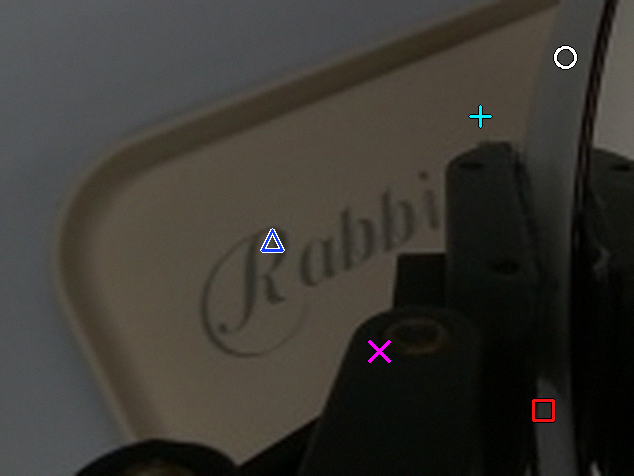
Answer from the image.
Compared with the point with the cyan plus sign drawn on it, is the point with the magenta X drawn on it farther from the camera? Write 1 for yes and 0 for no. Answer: 0
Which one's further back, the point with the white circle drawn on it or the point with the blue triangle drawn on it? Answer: The point with the blue triangle drawn on it.
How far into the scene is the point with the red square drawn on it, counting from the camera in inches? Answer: Around 3.5 inches.
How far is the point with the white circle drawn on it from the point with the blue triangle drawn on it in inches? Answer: Around 5.8 inches.
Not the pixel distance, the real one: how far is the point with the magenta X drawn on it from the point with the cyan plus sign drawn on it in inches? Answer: Around 7.3 inches.
